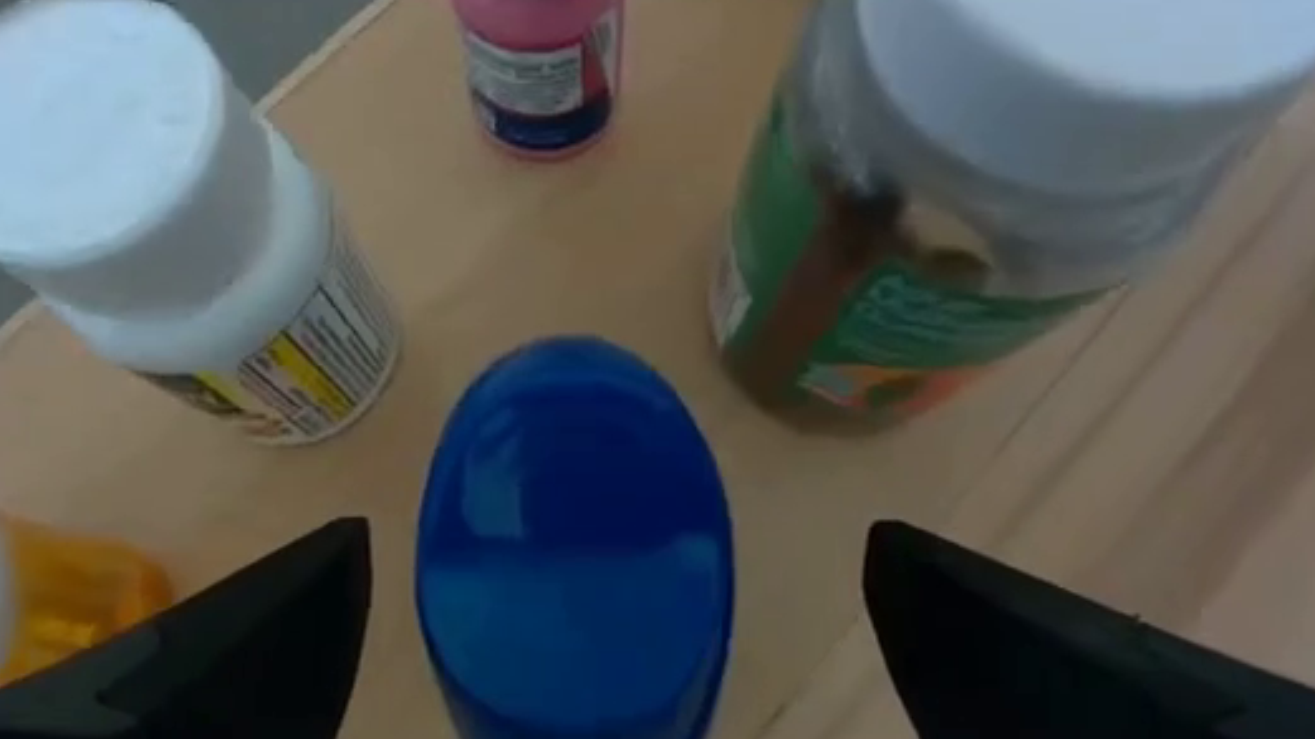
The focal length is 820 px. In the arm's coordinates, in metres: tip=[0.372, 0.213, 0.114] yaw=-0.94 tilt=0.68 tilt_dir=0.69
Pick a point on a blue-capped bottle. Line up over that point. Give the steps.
Blue-capped bottle: at (574, 568)
Where the gripper would land: (636, 566)
Offset right in the image: about -0.008 m
Offset up in the image: about -0.003 m
Image right, in the arm's axes = (cos(yaw), sin(yaw)) = (cos(-0.94), sin(-0.94)) = (0.590, -0.808)
Image up, in the arm's axes = (-sin(yaw), cos(yaw)) = (0.808, 0.590)
Move = offset right * image right + offset up * image up = -0.008 * (0.590, -0.808) + (-0.003) * (0.808, 0.590) = (-0.007, 0.005) m
Goal = tip + move = (0.372, 0.213) + (-0.007, 0.005) = (0.365, 0.218) m
Distance to move = sqrt((-0.007)^2 + 0.005^2) = 0.009 m
Already lined up (within 0.02 m)? 0.009 < 0.02, so yes
